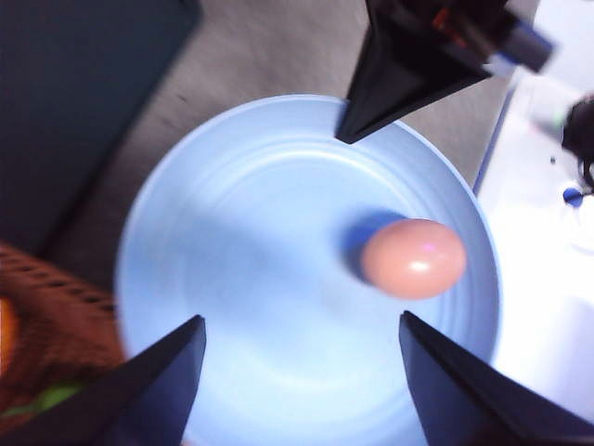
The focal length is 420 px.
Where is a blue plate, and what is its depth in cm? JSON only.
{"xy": [251, 222], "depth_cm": 23.6}
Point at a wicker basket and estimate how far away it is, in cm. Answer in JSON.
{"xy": [67, 343], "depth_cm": 29.1}
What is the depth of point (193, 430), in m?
0.184
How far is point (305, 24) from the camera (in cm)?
39.5
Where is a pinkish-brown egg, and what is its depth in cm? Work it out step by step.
Position in the image: (413, 259)
Edges: (361, 258), (465, 258)
Size in the image = 465 - 361 = 104 px
True size ≈ 5.1 cm
Depth = focal length × true size / size in the image = 420 × 5.1 / 104 = 20.6 cm
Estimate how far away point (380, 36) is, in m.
0.186
